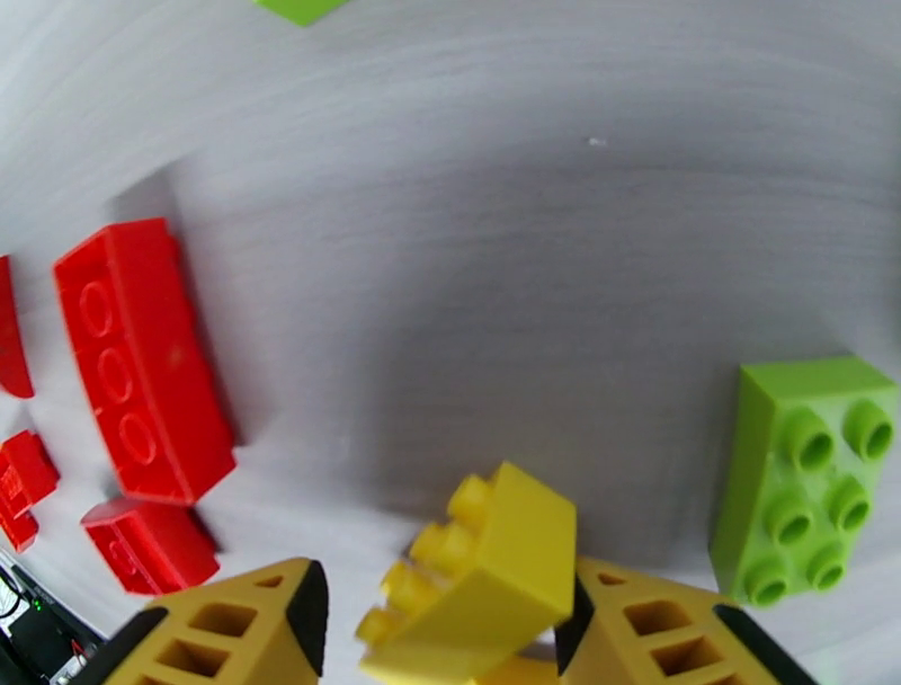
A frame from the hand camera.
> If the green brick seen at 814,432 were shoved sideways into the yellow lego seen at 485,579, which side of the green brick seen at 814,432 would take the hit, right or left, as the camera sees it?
left
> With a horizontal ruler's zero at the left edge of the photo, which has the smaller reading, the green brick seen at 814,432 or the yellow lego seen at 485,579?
the yellow lego
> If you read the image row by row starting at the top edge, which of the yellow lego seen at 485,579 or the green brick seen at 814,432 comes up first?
the green brick
